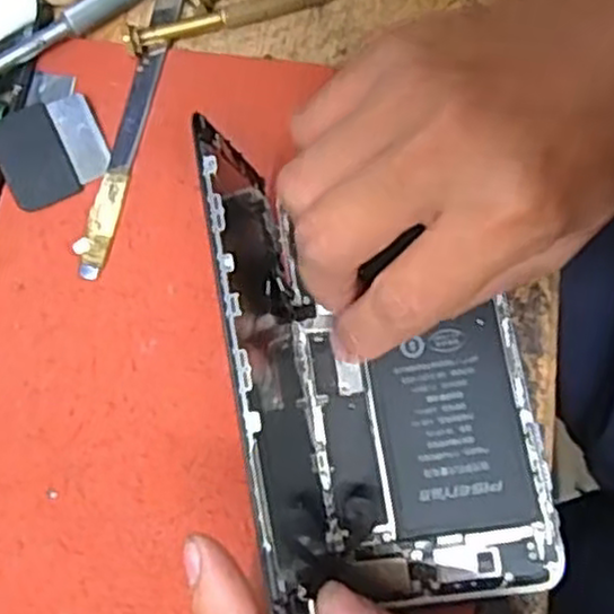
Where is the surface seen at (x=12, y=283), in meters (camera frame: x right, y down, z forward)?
(-0.116, -0.010, 0.309)

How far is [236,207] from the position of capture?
1.027ft

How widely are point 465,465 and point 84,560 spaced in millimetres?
140

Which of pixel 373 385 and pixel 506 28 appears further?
pixel 373 385

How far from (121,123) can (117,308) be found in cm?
7.7

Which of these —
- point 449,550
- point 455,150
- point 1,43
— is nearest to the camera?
point 455,150

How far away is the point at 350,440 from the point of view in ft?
0.950

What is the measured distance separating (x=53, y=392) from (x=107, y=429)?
0.026 metres

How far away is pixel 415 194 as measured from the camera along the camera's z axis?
226 millimetres

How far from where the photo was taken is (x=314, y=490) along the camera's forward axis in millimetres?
288

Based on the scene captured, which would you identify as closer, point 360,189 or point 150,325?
point 360,189

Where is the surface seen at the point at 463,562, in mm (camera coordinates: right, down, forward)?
(52, 85, 281)

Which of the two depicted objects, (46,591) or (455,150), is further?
(46,591)

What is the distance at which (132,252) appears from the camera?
0.309 metres

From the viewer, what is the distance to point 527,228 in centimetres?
21.8

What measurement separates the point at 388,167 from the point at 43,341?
15.8cm

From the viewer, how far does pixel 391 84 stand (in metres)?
0.238

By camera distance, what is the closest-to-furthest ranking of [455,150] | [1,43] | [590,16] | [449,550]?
[455,150] < [590,16] < [449,550] < [1,43]

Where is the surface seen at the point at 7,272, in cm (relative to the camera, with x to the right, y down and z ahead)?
(-11.9, -1.4, 31.0)

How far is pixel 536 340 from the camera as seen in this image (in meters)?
0.300

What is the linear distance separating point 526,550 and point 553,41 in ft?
0.544

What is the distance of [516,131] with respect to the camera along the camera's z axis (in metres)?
0.220

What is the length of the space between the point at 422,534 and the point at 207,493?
0.251 ft
